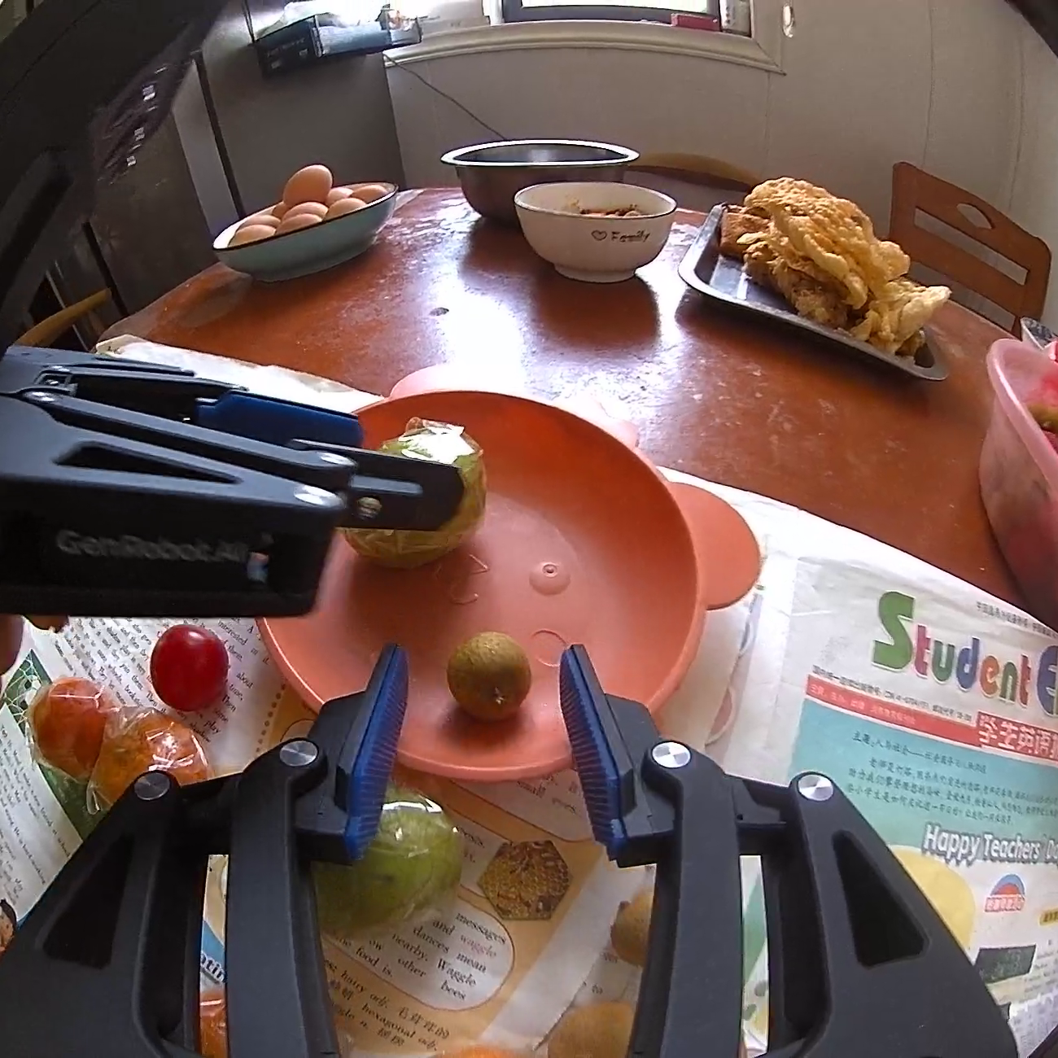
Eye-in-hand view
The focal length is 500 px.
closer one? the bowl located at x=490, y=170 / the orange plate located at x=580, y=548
I'd say the orange plate.
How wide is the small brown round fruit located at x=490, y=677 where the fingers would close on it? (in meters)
Something like 0.023 m.
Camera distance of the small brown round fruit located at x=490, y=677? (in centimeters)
12.8 cm from the camera.
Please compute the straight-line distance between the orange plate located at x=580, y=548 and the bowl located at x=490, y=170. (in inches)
Close to 13.9 in.
